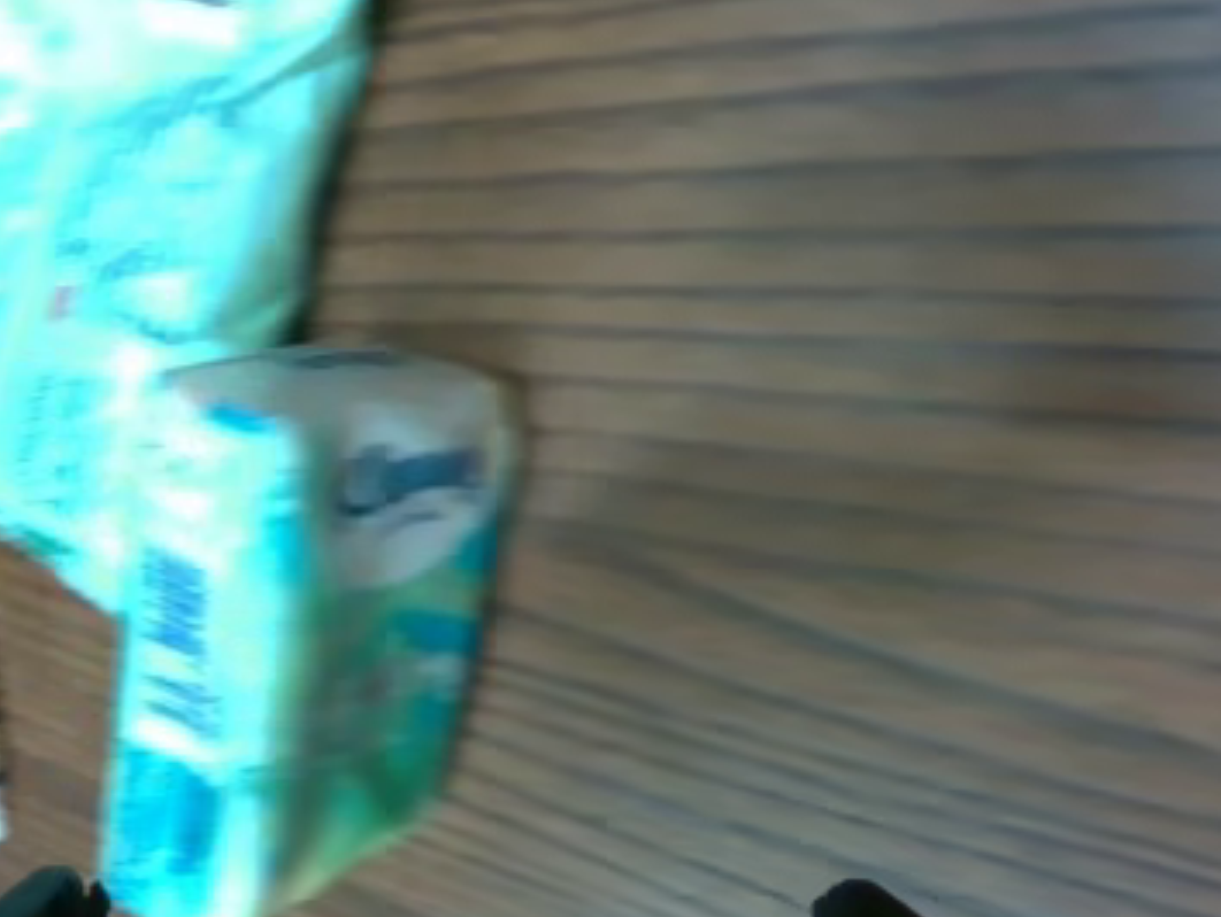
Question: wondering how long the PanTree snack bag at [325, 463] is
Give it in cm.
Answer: 7.4

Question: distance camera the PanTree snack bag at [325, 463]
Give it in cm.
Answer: 12.6

